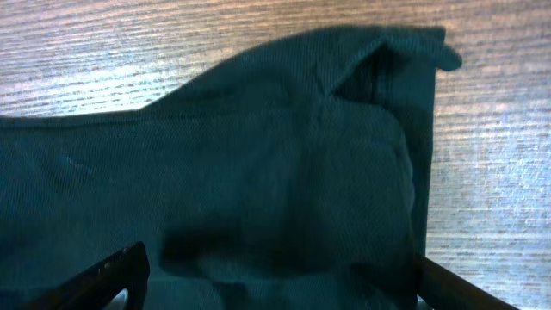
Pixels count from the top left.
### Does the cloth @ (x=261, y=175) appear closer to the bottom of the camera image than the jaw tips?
No.

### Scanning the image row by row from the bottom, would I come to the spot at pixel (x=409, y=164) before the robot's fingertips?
No.

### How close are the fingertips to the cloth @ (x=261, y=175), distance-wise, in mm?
29 mm.

